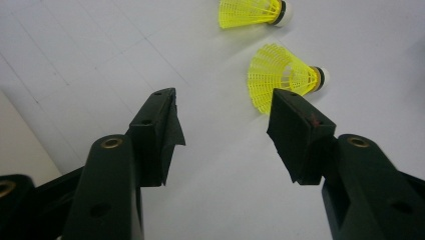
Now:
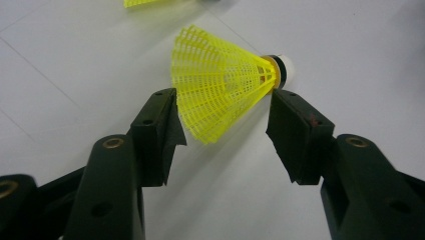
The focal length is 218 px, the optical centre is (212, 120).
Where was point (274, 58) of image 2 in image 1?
[317, 68]
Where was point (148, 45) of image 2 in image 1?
[232, 53]
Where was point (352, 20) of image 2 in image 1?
[375, 49]
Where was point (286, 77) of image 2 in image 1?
[323, 82]
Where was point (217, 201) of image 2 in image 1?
[271, 156]
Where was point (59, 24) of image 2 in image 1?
[179, 35]
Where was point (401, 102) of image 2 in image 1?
[408, 111]
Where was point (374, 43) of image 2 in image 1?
[390, 67]
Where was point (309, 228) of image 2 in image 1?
hidden
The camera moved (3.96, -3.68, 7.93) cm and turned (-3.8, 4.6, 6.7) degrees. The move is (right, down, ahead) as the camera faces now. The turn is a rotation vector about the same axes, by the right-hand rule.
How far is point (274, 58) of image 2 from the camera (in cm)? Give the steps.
Match in image 1: (317, 68)
Lens distortion: small
With the camera's turn undone = (317, 68) rotated by (3.8, -4.6, -6.7) degrees = (291, 44)
Parallax in x = 291 - 274 = 17 px
Pixels from centre = 291 - 212 = 79 px
Depth = (focal length * move right - pixels from centre * move ahead) / parallax = (218 * 3.96 - 79 * 7.93) / 17 = (863.28 - 626.47) / 17 = 236.81 / 17 = 13.9 cm
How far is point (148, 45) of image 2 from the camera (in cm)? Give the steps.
Match in image 1: (232, 53)
Lens distortion: small
With the camera's turn undone = (232, 53) rotated by (3.8, -4.6, -6.7) degrees = (206, 36)
Parallax in x = 206 - 148 = 58 px
Pixels from centre = 206 - 212 = -6 px
Depth = (focal length * move right - pixels from centre * move ahead) / parallax = (218 * 3.96 - (-6) * 7.93) / 58 = (863.28 - (-47.58)) / 58 = 910.86 / 58 = 15.7 cm
